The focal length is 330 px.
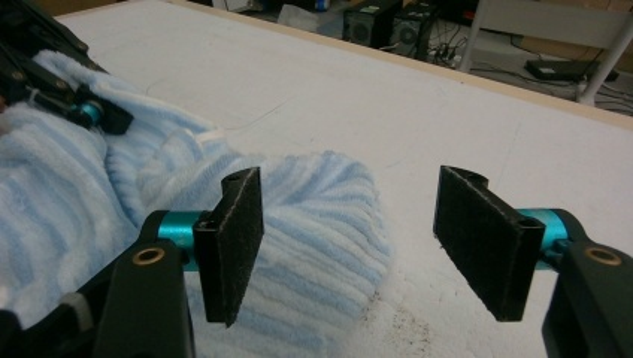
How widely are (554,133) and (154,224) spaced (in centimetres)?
34.0

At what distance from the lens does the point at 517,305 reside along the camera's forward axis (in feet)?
0.236

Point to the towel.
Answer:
(314,224)

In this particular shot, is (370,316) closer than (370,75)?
Yes

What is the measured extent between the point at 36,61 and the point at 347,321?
0.267 m

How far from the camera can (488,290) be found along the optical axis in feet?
0.252

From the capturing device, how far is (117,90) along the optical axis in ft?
0.800

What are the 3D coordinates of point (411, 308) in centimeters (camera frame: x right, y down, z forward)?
(5.0, 6.9, 17.1)

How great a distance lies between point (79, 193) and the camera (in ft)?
0.625

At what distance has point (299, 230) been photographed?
0.189 m

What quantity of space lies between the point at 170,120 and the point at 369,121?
17.1 cm

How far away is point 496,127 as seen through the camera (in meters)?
0.300

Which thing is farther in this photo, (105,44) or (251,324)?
(105,44)

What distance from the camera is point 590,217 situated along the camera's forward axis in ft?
0.720

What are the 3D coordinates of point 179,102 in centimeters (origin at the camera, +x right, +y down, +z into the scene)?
(-13.8, -7.8, 32.9)

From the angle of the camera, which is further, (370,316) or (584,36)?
(584,36)

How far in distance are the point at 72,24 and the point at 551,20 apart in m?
1.797

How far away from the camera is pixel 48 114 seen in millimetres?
208
